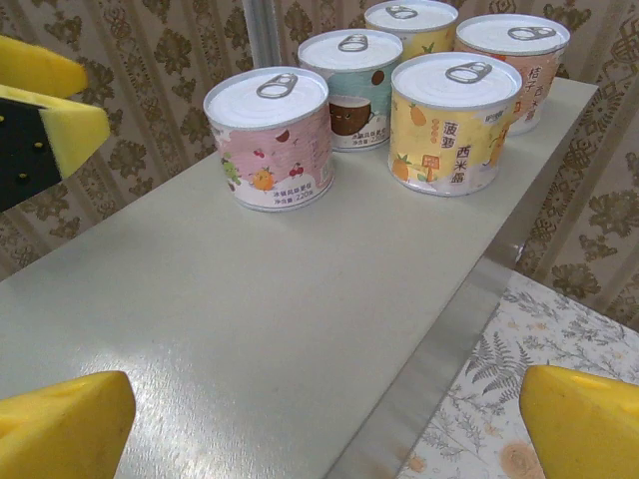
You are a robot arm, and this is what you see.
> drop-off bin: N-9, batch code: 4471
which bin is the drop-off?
The drop-off bin is N-9.
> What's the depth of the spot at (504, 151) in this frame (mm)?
282
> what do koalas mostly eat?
Koalas mostly eat eucalyptus leaves.
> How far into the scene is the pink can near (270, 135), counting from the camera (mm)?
212
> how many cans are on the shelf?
There are five cans on the shelf.
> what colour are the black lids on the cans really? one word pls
White
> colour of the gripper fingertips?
bright yellow
